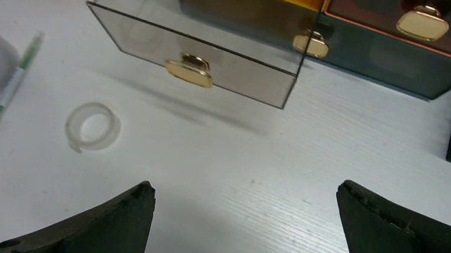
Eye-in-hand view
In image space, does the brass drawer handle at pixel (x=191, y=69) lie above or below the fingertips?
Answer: above
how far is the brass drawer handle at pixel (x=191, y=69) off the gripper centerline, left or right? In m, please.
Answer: 0.04 left
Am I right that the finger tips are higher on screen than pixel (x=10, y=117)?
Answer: no
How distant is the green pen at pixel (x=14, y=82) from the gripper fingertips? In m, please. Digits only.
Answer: 0.35
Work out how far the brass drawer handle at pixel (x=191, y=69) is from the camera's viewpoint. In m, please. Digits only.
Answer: 0.22
